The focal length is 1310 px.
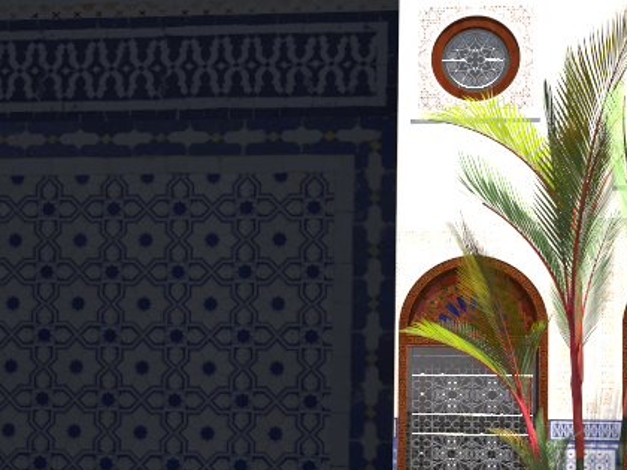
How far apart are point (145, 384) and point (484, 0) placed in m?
5.15

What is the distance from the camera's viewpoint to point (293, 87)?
3.96 ft

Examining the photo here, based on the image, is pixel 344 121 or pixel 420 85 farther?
pixel 420 85

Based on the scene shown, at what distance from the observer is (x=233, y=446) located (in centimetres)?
114

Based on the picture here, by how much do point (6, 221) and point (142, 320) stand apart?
157mm

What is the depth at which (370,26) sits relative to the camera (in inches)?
47.8

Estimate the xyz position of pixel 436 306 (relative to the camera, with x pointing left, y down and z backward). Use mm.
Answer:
(-543, 321, -5837)

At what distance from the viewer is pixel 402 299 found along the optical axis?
19.1 feet

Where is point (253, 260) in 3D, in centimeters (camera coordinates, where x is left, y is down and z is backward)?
(5, 2, -117)

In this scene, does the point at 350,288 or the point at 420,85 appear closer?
the point at 350,288

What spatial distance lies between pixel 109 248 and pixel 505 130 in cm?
419

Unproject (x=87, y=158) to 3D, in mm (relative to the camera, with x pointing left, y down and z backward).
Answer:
(207, -69, -1205)

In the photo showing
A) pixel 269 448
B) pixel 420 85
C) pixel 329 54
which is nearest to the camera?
pixel 269 448

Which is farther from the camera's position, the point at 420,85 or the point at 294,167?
the point at 420,85

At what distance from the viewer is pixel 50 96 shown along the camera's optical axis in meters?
1.22

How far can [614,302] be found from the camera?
5.77 metres

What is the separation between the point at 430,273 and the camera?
19.2ft

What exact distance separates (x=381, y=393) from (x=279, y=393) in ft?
0.29

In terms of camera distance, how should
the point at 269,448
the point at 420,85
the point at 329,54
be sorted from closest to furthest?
the point at 269,448, the point at 329,54, the point at 420,85

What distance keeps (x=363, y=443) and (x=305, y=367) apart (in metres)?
0.08

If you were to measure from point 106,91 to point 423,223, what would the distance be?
4.73 meters

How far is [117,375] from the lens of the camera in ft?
3.81

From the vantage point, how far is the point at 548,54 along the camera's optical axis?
6.03 meters
